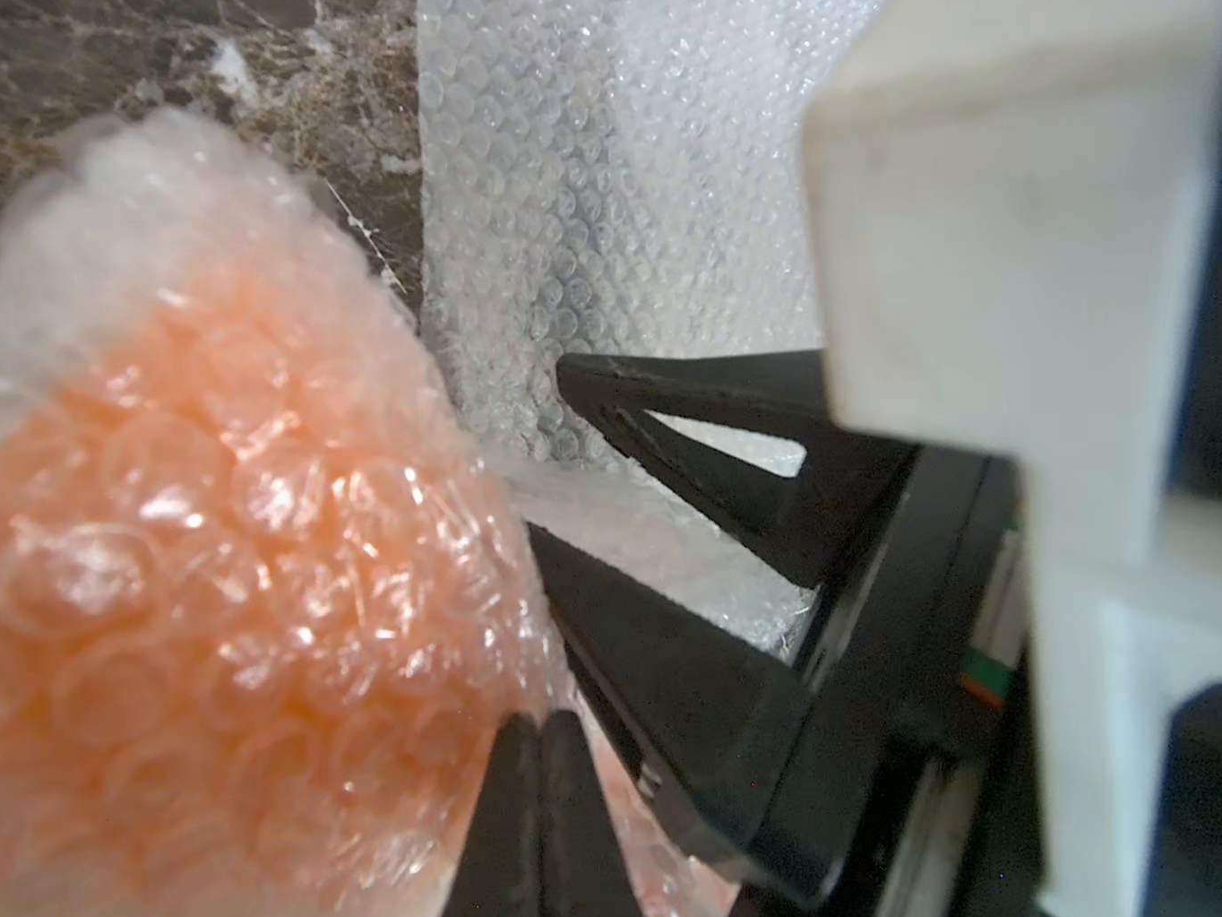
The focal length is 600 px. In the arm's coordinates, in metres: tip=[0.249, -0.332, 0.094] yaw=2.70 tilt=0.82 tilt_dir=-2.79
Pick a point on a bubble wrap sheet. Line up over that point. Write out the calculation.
Bubble wrap sheet: at (641, 8)
Where the gripper would land: (354, 631)
Error right in the picture ≈ 0.101 m
Error up in the picture ≈ 0.198 m
Picture right, in the arm's axes = (cos(yaw), sin(yaw)) = (cos(2.70), sin(2.70)) = (-0.904, 0.427)
Picture up, in the arm's axes = (-sin(yaw), cos(yaw)) = (-0.427, -0.904)
Move = error right · picture right + error up · picture up = 0.101 · (-0.904, 0.427) + 0.198 · (-0.427, -0.904) = (-0.176, -0.136) m
Goal = tip + move = (0.249, -0.332) + (-0.176, -0.136) = (0.073, -0.468) m
Distance to move = √((-0.176)² + (-0.136)²) = 0.222 m
Already lined up (within 0.02 m)? 0.222 ≥ 0.02, so no
